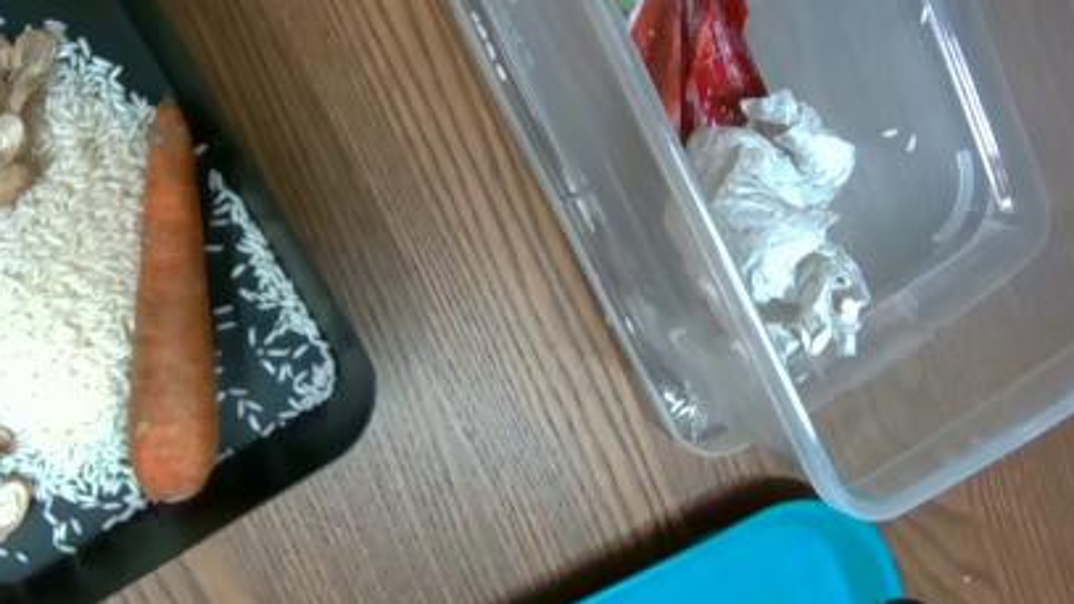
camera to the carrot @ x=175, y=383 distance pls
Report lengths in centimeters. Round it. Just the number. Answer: 26
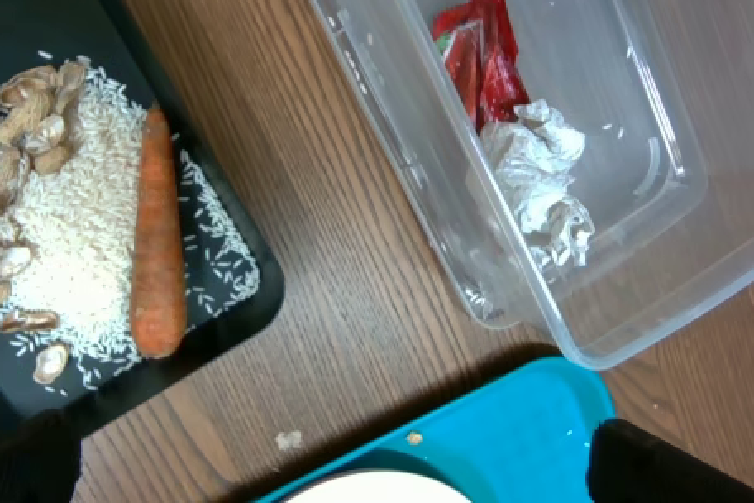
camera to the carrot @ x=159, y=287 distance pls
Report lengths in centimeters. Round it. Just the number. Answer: 26
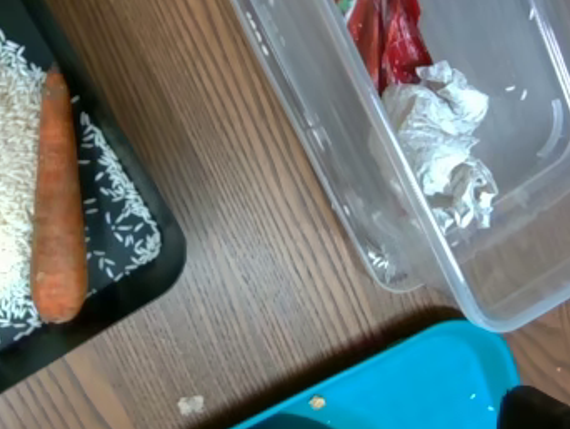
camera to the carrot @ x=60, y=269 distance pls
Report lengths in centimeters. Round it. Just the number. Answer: 27
